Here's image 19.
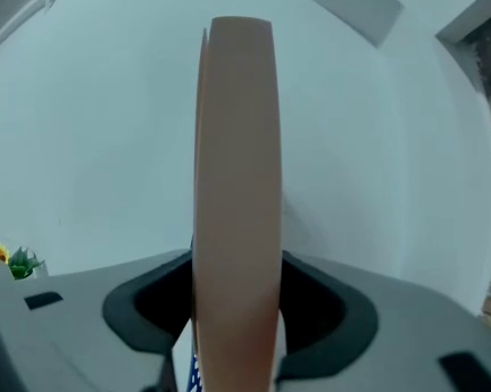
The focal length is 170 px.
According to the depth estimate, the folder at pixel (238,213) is 0.075 m from the camera.
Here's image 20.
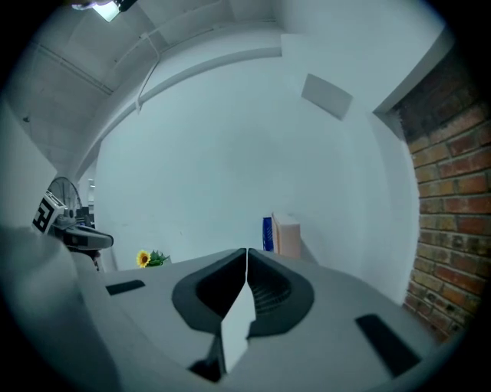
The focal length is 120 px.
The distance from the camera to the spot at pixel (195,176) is 0.515 m.
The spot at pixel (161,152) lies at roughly 0.569 m from the camera.
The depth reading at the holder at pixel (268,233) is 0.400 m.
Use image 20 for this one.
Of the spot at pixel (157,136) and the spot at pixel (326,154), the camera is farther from the spot at pixel (157,136).
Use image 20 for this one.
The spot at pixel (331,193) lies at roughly 0.404 m from the camera.
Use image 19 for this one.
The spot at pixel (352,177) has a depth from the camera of 0.309 m.
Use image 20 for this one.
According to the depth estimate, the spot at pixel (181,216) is 0.511 m from the camera.
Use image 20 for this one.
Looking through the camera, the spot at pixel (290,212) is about 0.429 m away.
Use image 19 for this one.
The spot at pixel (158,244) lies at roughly 0.308 m from the camera.
